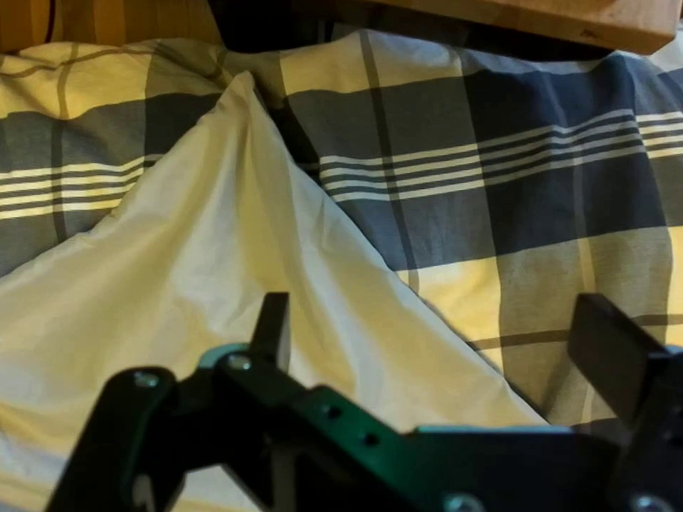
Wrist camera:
From the viewpoint of this photo, the spot at pixel column 300, row 142 is 43.1 centimetres away.
Going straight from the spot at pixel column 341, row 117 to the spot at pixel column 312, row 219 covers 9.5 centimetres.
Between the spot at pixel column 17, row 29 and the spot at pixel column 341, row 117, the one more in the foreground is the spot at pixel column 341, row 117.
The nearer to the camera, of the spot at pixel column 276, row 483 and the spot at pixel column 312, row 219, is the spot at pixel column 276, row 483.
